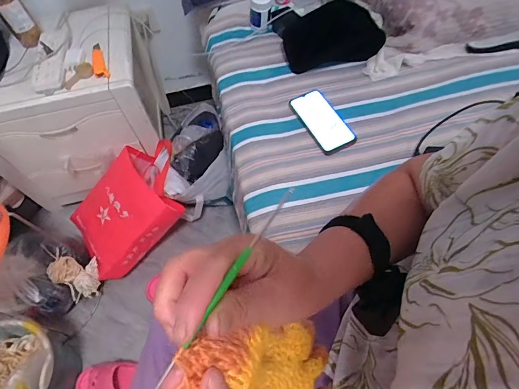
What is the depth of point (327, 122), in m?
0.714
